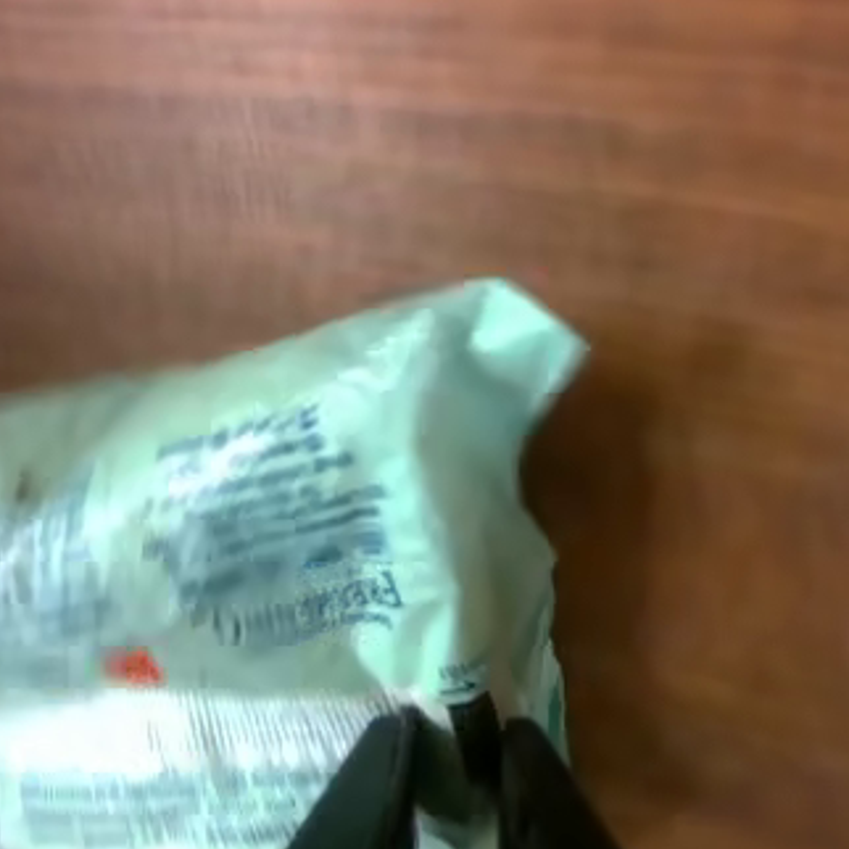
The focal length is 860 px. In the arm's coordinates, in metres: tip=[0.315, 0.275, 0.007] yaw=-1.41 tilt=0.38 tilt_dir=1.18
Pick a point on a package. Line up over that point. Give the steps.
Package: at (85, 599)
Spot straight below the gripper: (454, 757)
Offset right in the picture ≈ -0.049 m
Offset up in the picture ≈ 0.013 m
Picture right, in the arm's axes = (cos(yaw), sin(yaw)) = (cos(-1.41), sin(-1.41)) = (0.160, -0.987)
Picture up, in the arm's axes = (-sin(yaw), cos(yaw)) = (0.987, 0.160)
Move = offset right · picture right + offset up · picture up = -0.049 · (0.160, -0.987) + 0.013 · (0.987, 0.160) = (0.005, 0.050) m
Goal = tip + move = (0.315, 0.275) + (0.005, 0.050) = (0.320, 0.325) m
Length of the move = √(0.005² + 0.050²) = 0.050 m
Already lined up (within 0.02 m)? 0.050 ≥ 0.02, so no
